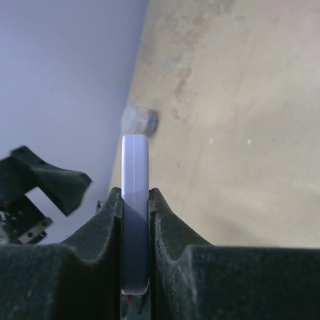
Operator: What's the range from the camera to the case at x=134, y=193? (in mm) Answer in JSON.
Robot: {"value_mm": 117}
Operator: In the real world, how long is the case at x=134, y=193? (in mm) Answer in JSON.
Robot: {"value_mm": 64}
